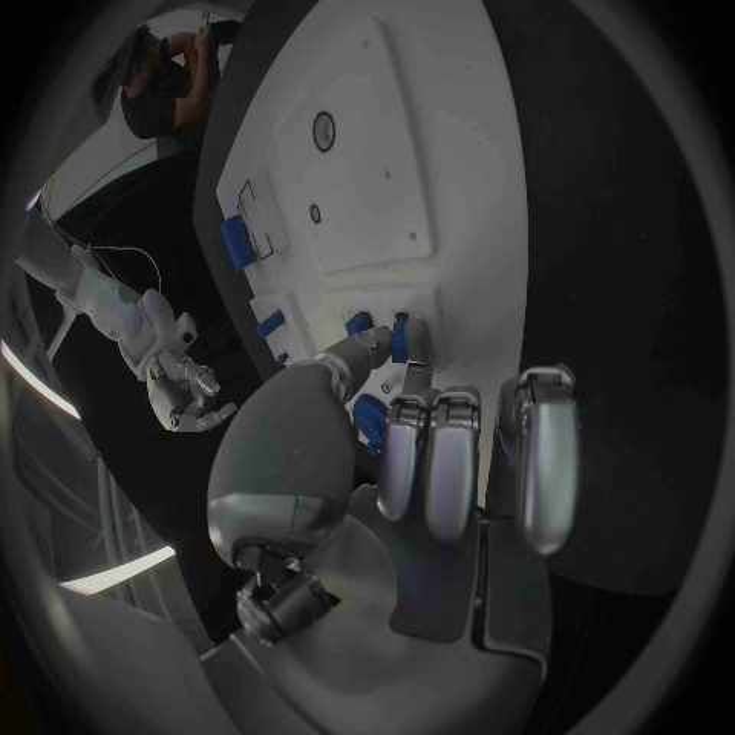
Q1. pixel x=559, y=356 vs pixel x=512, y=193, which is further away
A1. pixel x=559, y=356

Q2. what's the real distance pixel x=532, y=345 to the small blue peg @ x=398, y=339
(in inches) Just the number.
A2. 3.3

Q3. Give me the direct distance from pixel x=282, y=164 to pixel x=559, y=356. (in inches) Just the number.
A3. 9.4

